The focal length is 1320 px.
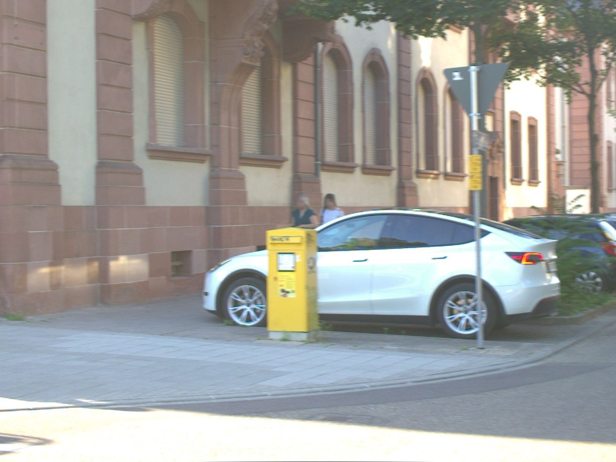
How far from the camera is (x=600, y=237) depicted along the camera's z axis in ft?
67.2

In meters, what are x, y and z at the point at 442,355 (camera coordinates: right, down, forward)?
(1.44, 1.33, 14.20)

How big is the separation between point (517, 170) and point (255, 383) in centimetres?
3346

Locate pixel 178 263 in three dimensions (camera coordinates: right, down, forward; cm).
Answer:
(-213, 52, 2157)

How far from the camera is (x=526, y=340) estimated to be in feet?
53.0

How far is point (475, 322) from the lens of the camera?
1621cm

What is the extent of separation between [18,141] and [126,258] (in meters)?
3.03

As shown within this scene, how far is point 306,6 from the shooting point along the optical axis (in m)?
25.4

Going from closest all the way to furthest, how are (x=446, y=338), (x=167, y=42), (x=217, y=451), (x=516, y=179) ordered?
(x=217, y=451) < (x=446, y=338) < (x=167, y=42) < (x=516, y=179)

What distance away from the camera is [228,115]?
23.3 metres

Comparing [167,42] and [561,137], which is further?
[561,137]

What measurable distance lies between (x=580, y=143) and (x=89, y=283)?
45.8 metres

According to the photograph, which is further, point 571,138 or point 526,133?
point 571,138

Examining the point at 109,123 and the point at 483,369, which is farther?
the point at 109,123

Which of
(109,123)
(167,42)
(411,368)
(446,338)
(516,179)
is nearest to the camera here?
(411,368)

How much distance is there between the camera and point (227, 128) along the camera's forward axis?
23.3m

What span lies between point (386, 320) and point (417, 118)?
17392 mm

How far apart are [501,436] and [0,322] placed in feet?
30.0

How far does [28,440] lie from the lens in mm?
9019

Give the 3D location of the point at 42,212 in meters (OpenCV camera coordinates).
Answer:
(-3.52, -0.24, 17.48)

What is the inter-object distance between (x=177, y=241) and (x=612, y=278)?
749 centimetres

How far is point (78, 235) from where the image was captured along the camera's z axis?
1881cm

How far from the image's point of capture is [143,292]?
20255 millimetres
